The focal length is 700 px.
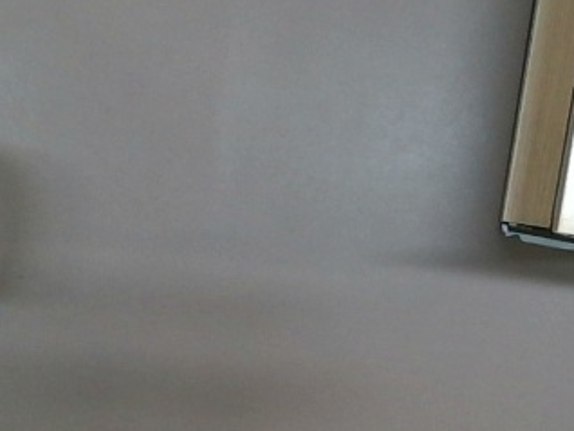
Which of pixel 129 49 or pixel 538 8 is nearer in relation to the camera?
pixel 538 8

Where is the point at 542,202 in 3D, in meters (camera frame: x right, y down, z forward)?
(0.213, -0.011, 0.567)

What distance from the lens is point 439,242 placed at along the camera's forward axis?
1.963ft

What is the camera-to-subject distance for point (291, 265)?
608 mm

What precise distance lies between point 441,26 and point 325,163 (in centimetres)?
15.3

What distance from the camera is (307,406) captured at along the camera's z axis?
60.9 cm

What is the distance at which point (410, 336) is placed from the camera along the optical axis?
23.68 inches

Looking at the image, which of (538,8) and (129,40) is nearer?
(538,8)

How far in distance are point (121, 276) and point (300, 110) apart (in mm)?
212

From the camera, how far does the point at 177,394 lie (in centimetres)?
61.7

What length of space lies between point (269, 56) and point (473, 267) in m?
0.253

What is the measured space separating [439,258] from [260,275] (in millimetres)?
156

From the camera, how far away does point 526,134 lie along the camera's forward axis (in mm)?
576

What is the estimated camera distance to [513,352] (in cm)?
59.5

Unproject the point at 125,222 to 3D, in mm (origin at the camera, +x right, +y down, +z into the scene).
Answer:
(-139, 7, 617)

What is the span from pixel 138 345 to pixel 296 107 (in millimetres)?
250

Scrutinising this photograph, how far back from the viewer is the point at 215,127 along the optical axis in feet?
2.001

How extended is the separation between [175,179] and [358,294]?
18.7 cm

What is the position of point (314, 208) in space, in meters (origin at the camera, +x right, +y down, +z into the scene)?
(0.025, -0.006, 0.605)

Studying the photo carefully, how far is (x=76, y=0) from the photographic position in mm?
616
